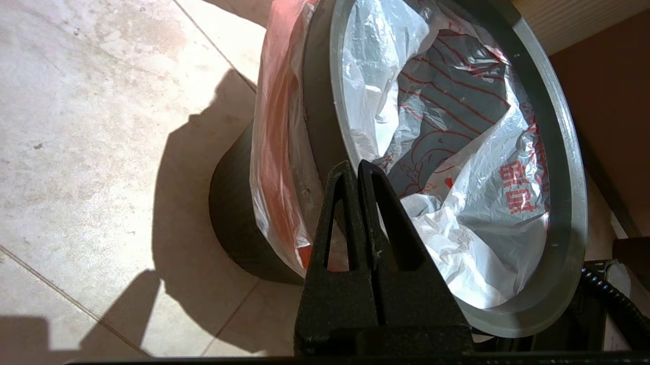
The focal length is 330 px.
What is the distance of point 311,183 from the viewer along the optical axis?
14.9 cm

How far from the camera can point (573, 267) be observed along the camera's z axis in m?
0.220

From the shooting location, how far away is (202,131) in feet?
1.280

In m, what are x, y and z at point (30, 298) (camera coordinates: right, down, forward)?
(-0.242, 0.094, 0.275)

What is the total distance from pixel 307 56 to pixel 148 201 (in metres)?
0.264

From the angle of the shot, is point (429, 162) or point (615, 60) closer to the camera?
point (429, 162)

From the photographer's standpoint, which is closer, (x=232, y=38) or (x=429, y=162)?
(x=429, y=162)

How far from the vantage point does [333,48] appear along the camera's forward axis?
0.482ft

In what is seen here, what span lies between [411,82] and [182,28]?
0.983ft

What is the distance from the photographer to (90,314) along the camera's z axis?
29.7 centimetres

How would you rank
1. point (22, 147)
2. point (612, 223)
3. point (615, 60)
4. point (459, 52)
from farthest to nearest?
point (612, 223)
point (615, 60)
point (22, 147)
point (459, 52)

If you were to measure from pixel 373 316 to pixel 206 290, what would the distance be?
0.323m

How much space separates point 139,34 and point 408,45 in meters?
0.315

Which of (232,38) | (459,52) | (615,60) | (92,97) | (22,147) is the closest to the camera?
(459,52)

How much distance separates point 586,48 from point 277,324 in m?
1.074

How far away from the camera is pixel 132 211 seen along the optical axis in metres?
0.332

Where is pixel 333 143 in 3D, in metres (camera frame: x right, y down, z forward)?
(0.005, -0.018, 0.139)

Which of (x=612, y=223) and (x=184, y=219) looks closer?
(x=184, y=219)

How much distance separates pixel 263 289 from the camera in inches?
15.34

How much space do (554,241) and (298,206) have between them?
198mm

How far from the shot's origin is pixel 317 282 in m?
0.081

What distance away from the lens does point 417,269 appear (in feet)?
0.268

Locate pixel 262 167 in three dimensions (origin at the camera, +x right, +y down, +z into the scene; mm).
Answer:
(-29, -9, 165)
